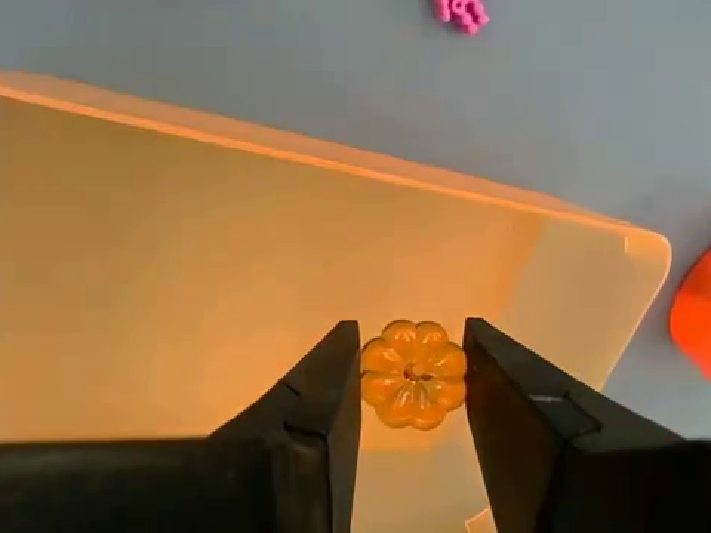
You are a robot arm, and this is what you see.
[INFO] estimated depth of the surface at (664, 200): 10.2 inches
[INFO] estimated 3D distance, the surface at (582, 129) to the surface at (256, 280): 6.6 inches
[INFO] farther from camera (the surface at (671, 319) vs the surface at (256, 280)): the surface at (671, 319)
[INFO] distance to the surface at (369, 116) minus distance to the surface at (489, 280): -2.1 inches
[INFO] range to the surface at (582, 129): 8.8 inches
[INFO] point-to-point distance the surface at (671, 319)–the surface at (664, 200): 3.5 inches
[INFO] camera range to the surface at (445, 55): 7.5 inches
